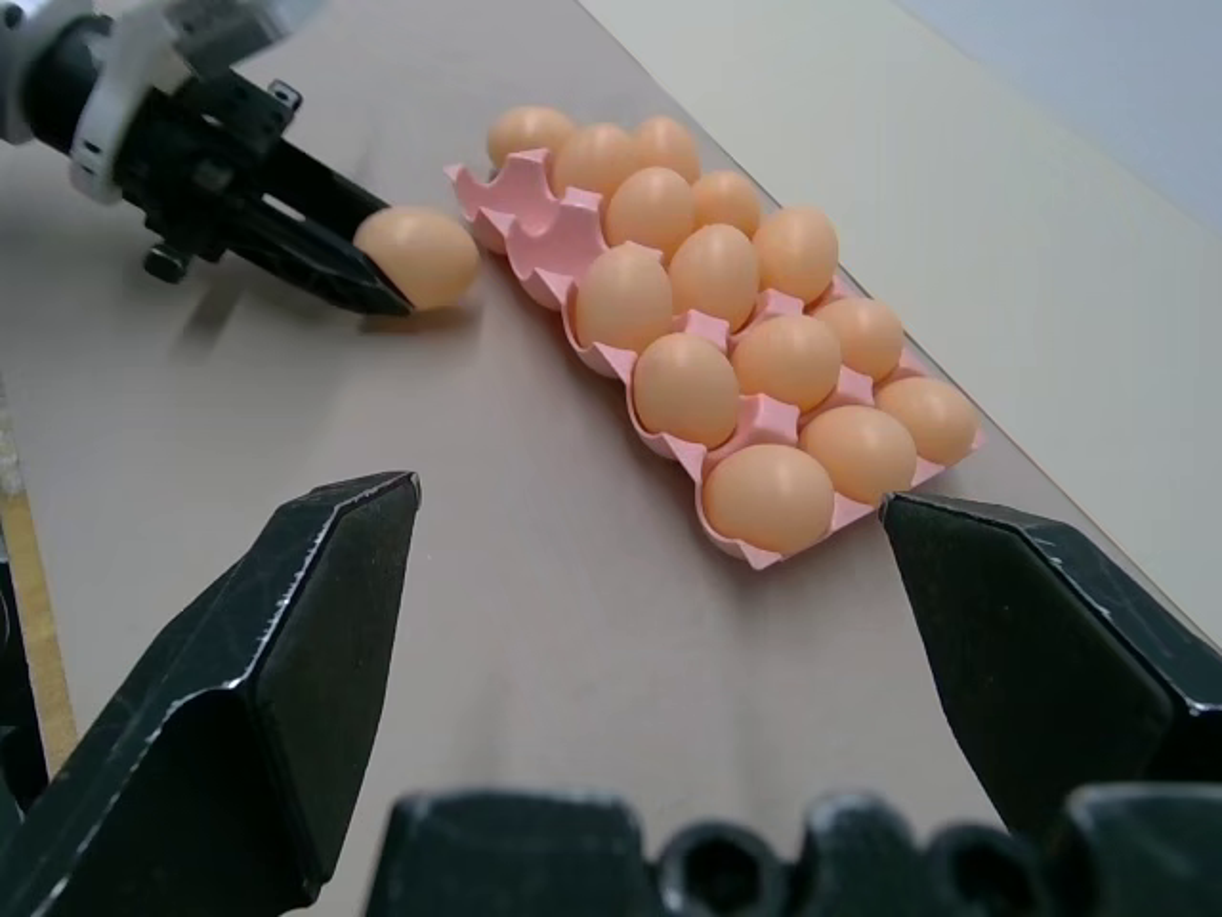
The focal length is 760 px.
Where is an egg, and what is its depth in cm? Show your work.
Pixel: (770, 497)
Endpoints: (709, 475), (831, 516)
Apparent size = √((831 - 709)² + (516 - 475)²) = 129 px
True size ≈ 4.2 cm
Distance = focal length × true size / apparent size = 760 × 4.2 / 129 = 24.7 cm
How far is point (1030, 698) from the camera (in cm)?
7.2
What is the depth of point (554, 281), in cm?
30.0
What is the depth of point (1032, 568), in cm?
7.1
